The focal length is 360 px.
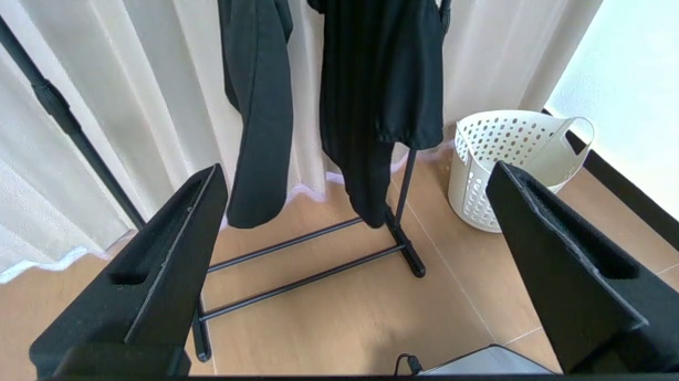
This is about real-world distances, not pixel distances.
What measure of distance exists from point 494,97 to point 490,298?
2.578 ft

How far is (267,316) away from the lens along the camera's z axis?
114.6 centimetres

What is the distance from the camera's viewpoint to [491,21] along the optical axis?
3.637 feet

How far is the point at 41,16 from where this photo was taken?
696 mm

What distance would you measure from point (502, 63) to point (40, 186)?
154.9cm

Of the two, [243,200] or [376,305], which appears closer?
[243,200]

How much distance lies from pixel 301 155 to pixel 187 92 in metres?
0.45

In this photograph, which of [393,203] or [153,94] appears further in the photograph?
[393,203]

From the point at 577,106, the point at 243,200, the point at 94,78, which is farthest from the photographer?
the point at 577,106

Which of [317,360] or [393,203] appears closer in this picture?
[317,360]

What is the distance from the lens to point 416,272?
4.076ft

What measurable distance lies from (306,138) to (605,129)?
4.005ft

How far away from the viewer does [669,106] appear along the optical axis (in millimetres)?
1220

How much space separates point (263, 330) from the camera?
111.6 cm

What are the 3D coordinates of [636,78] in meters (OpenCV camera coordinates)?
(1.061, -0.399, 1.278)

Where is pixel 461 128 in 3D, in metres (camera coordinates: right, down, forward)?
(0.429, -0.219, 1.259)

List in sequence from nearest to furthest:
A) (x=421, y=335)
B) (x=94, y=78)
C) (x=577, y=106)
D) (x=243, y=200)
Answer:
(x=243, y=200) < (x=94, y=78) < (x=421, y=335) < (x=577, y=106)

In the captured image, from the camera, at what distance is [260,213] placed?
0.58m

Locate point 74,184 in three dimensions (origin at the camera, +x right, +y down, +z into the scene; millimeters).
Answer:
(-800, -17, 1053)

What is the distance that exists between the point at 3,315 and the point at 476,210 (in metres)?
1.64

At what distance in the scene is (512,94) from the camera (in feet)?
4.86

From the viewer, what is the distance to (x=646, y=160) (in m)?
1.36

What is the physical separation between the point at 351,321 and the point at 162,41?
0.95 metres
